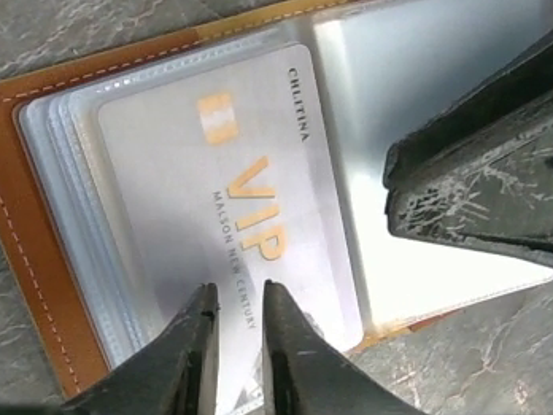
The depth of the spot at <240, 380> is 16.3 cm.
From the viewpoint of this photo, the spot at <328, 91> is 15.9 cm away.
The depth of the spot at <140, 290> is 14.4 cm.
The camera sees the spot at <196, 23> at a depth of 15.2 cm.
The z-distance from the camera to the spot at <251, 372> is 16.4 cm.
